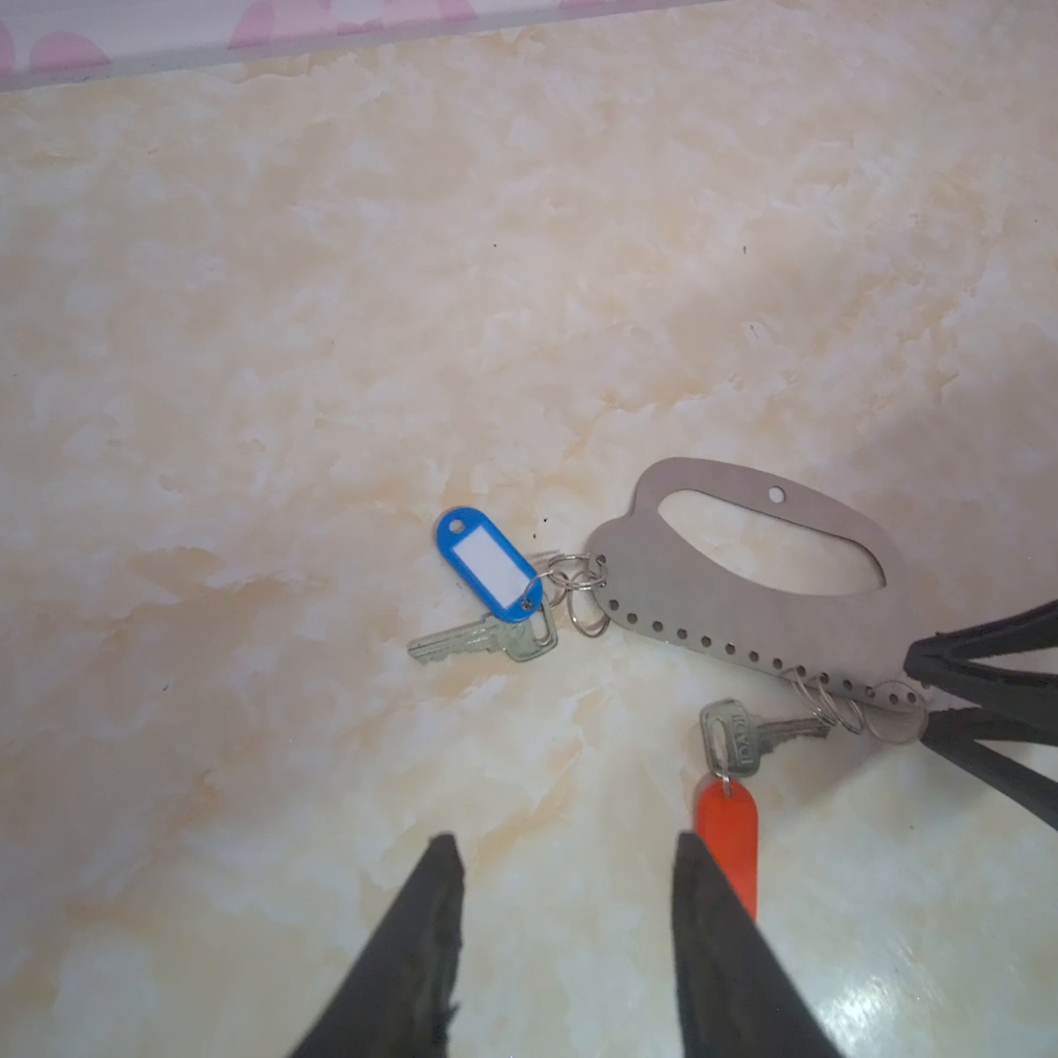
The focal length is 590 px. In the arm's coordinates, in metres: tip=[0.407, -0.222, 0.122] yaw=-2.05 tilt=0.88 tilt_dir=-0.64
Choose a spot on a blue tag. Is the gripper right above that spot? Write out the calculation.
Blue tag: pixel (484, 567)
Where the gripper would land: (491, 833)
Error right in the image: about -0.006 m
Error up in the image: about 0.084 m
Image right, in the arm's axes = (cos(yaw), sin(yaw)) = (cos(-2.05), sin(-2.05)) = (-0.461, -0.887)
Image up, in the arm's axes = (-sin(yaw), cos(yaw)) = (0.887, -0.461)
Move = error right * image right + error up * image up = -0.006 * (-0.461, -0.887) + 0.084 * (0.887, -0.461) = (0.077, -0.033) m
Goal = tip + move = (0.407, -0.222) + (0.077, -0.033) = (0.484, -0.255) m
Distance to move = sqrt(0.077^2 + (-0.033)^2) = 0.084 m
Lined up (within 0.02 m)? 0.084 >= 0.02, so no
